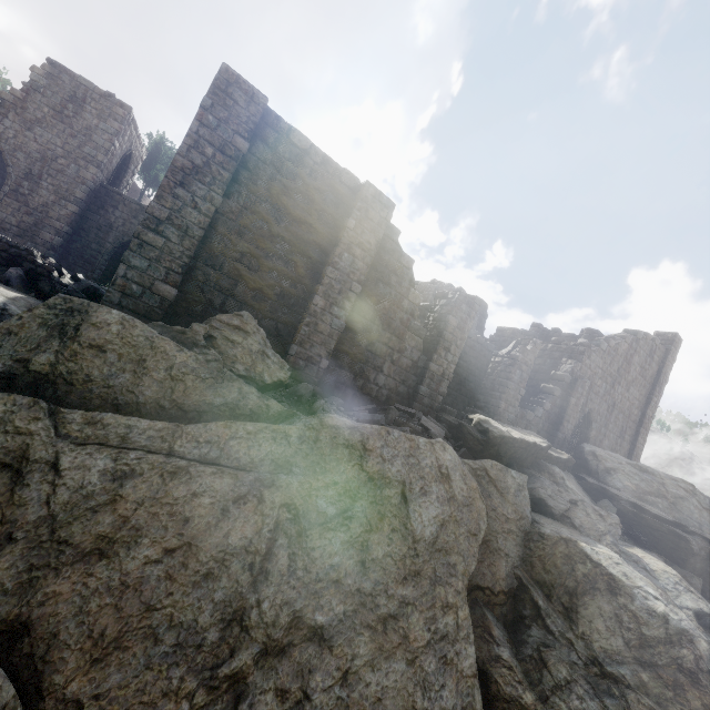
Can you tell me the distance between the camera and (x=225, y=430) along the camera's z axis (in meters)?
6.49

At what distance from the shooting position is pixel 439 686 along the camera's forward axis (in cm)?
606

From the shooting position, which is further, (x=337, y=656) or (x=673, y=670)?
(x=673, y=670)

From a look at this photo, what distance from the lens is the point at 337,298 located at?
11.2 metres

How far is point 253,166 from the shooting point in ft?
32.2

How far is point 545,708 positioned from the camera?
6.62 meters

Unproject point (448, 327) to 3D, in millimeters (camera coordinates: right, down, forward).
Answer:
(3631, -1053, 13750)

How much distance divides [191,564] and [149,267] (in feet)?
22.1

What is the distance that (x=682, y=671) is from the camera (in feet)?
22.0

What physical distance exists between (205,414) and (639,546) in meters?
16.7

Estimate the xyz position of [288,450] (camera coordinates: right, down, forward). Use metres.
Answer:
(-1.27, 1.85, 6.86)

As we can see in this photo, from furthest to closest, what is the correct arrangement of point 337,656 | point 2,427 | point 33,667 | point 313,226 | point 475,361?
point 475,361 → point 313,226 → point 337,656 → point 2,427 → point 33,667

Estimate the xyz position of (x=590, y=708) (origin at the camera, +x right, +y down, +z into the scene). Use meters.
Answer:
(4.34, 6.51, 6.54)

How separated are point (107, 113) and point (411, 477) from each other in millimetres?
25915

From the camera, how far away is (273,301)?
10.5 meters

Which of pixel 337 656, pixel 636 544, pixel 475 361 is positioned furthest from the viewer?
pixel 475 361

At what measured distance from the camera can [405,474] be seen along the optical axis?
24.9 feet

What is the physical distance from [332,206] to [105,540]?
32.3 feet

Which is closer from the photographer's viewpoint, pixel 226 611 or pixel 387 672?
pixel 226 611

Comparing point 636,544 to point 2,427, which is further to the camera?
point 636,544

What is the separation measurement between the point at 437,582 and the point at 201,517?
4652 mm

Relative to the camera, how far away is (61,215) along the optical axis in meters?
19.9

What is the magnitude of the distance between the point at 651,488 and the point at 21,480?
22.8 metres
